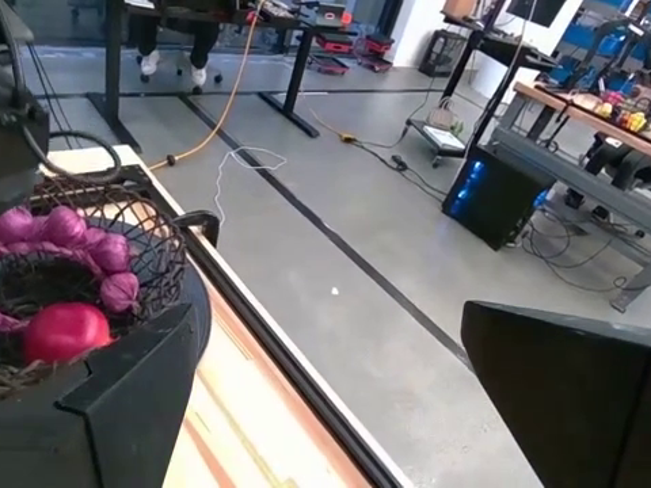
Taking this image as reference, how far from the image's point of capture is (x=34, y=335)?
396 millimetres

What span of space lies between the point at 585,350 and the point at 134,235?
667mm

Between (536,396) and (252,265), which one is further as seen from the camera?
(252,265)

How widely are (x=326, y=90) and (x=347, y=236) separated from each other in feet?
7.796

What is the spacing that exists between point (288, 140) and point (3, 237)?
2750 millimetres

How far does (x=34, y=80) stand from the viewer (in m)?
2.691

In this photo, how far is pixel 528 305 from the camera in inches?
95.56

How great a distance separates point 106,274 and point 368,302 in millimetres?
1611

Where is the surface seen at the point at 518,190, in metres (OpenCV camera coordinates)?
(1.109, -0.310, 2.622)

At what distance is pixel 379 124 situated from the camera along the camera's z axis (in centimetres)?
390.8

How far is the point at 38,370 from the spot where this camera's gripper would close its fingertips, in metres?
0.398

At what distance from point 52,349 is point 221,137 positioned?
103.44 inches

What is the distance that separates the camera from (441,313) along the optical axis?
213.3 centimetres

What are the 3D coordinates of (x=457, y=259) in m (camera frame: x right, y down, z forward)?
(0.744, 0.088, 2.559)

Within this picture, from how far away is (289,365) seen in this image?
0.564 meters

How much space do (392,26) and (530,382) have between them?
581.3cm

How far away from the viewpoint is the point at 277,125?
3.273m

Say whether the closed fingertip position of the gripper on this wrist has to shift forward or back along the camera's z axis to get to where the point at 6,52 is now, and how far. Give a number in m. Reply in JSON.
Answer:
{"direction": "forward", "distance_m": 0.192}

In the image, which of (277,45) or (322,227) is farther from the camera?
(277,45)

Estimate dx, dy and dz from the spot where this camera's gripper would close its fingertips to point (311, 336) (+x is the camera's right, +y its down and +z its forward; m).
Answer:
(-0.063, 0.352, 1.649)

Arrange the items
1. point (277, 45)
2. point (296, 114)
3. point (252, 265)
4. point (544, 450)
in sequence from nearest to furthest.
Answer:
point (544, 450)
point (252, 265)
point (296, 114)
point (277, 45)

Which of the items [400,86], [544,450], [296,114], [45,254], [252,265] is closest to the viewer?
[544,450]

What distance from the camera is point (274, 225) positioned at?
7.457 ft

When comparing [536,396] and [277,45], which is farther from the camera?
[277,45]

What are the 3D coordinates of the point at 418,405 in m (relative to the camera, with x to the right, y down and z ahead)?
(0.342, 0.603, 1.663)

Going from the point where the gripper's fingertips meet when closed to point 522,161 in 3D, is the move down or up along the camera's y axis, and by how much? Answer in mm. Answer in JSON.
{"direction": "up", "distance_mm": 510}

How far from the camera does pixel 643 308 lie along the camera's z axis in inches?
107.73
